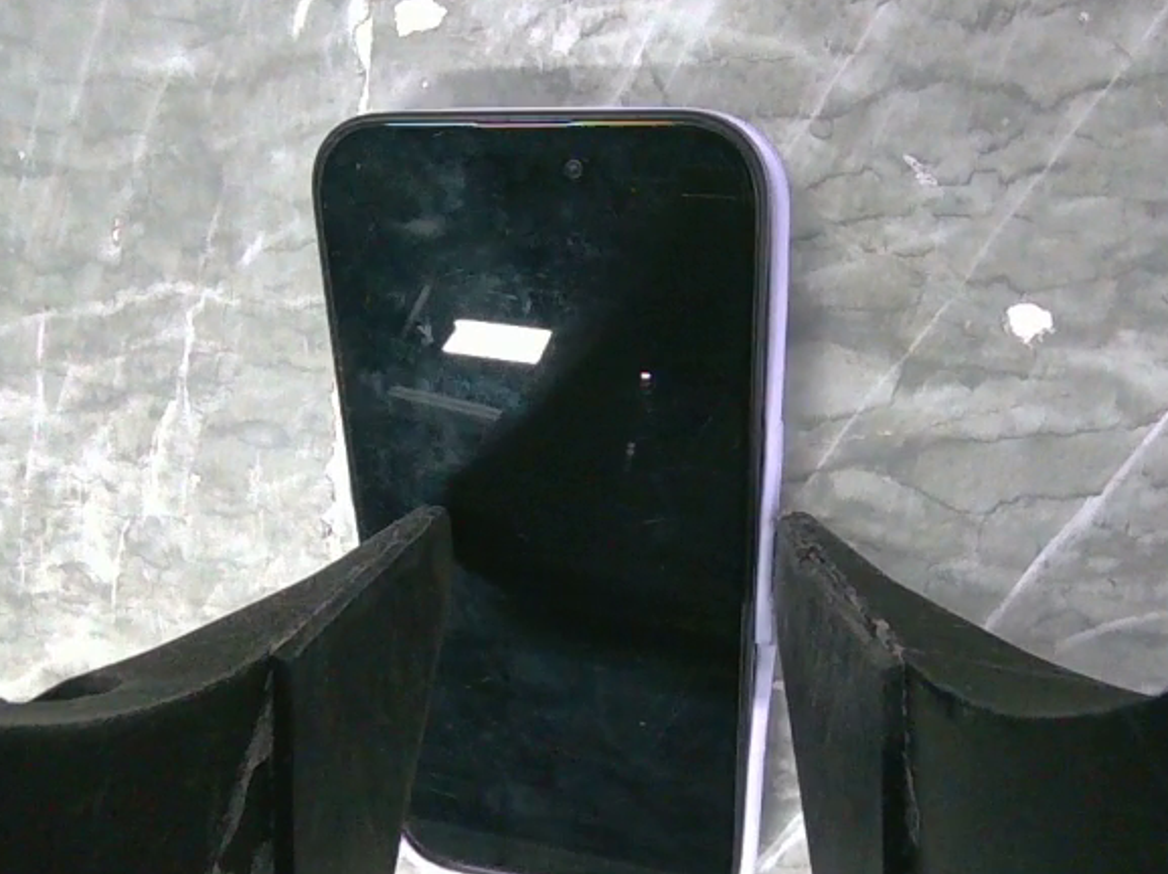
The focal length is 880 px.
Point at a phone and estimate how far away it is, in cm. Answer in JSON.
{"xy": [557, 241], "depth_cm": 13.2}
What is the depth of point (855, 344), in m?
0.147
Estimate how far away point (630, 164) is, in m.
0.126
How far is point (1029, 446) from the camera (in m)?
0.146
